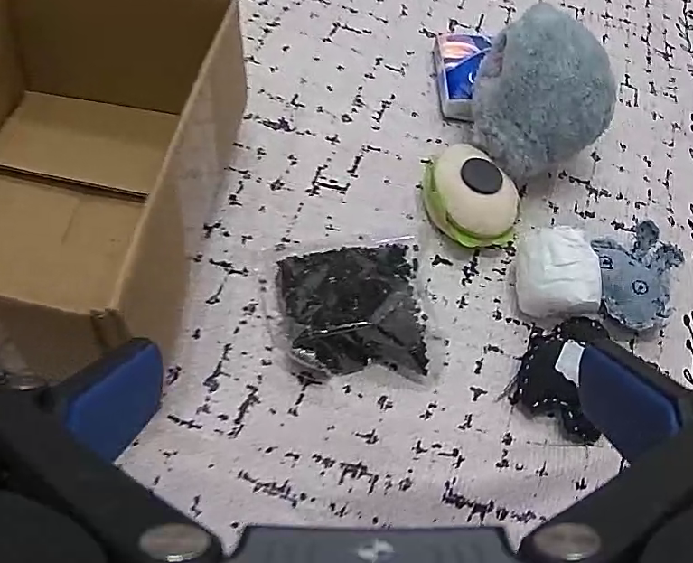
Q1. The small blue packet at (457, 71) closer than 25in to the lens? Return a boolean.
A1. true

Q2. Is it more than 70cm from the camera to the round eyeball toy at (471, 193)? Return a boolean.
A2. false

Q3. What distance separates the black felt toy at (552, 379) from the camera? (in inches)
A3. 12in

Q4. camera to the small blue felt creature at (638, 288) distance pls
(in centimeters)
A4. 33cm

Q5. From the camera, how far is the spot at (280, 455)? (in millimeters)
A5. 288mm

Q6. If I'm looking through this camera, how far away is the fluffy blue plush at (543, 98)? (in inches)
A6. 13in

